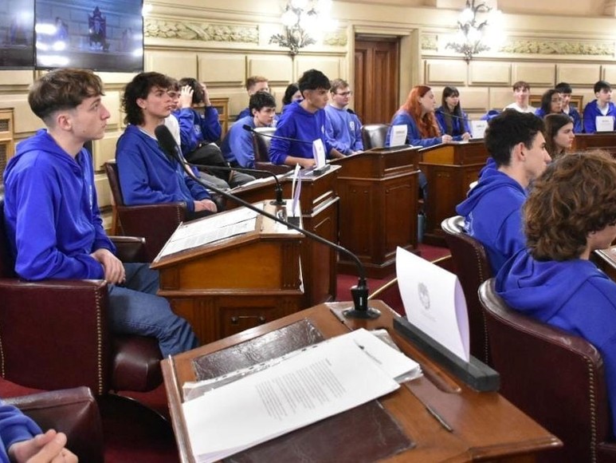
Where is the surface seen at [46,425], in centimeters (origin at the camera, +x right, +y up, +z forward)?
(-54, -40, 153)

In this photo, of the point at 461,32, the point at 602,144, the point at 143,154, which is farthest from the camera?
the point at 461,32

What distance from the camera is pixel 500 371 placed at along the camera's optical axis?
1.76 metres

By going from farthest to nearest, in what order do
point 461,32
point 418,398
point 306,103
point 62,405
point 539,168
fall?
1. point 461,32
2. point 306,103
3. point 539,168
4. point 62,405
5. point 418,398

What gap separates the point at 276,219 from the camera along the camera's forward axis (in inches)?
75.0

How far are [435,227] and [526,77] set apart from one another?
18.2ft

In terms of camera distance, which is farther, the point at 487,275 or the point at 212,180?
the point at 212,180

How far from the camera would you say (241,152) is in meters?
5.87

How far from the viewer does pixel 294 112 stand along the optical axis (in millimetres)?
5074

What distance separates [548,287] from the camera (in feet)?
5.39

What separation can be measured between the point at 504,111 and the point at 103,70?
2.98 metres

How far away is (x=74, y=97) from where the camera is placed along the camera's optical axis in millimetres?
2594

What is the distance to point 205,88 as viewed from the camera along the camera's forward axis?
22.8ft

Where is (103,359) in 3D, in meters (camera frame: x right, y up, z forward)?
(-0.64, -0.40, 2.32)

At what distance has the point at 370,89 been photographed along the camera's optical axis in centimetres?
962

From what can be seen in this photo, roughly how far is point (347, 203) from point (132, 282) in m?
2.25

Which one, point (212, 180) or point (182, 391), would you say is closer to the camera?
point (182, 391)

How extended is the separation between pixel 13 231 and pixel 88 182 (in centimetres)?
43

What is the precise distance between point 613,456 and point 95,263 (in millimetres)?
1662

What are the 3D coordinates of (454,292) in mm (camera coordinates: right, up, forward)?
(223, -93, 1123)

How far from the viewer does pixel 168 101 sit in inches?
151

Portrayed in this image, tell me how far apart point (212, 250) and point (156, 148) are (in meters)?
1.63

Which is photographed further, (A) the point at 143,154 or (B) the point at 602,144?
(B) the point at 602,144
